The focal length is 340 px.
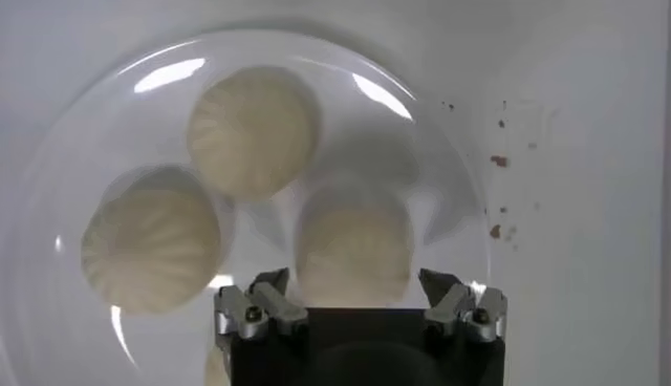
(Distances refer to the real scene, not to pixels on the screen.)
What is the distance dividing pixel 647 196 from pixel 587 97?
0.095 m

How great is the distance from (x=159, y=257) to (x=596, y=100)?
344 millimetres

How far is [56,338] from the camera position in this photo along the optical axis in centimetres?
21.7

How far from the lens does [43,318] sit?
214mm

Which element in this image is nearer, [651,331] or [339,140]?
[339,140]

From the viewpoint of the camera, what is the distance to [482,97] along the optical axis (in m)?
0.262

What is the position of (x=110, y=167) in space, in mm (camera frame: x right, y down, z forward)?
(-144, -17, 214)

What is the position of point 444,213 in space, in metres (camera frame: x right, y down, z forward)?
(0.077, 0.014, 0.252)

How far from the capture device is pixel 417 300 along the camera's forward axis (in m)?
0.265

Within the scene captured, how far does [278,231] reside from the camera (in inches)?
9.39

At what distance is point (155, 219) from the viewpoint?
0.717 ft

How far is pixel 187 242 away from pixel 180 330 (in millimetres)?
62

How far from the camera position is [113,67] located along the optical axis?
0.231 meters

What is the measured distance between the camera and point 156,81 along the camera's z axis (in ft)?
0.696

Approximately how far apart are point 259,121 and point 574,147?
9.57 inches

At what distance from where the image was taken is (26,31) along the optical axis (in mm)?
225

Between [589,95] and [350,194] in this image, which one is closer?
[350,194]

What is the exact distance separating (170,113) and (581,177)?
30.8 cm

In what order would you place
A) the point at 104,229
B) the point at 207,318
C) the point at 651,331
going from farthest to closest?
the point at 651,331, the point at 207,318, the point at 104,229

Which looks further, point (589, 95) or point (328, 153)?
point (589, 95)

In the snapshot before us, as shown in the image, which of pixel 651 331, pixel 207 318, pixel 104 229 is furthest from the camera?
pixel 651 331

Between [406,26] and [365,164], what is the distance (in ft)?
0.357

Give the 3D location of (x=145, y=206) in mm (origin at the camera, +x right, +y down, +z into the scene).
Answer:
(-124, 7, 218)
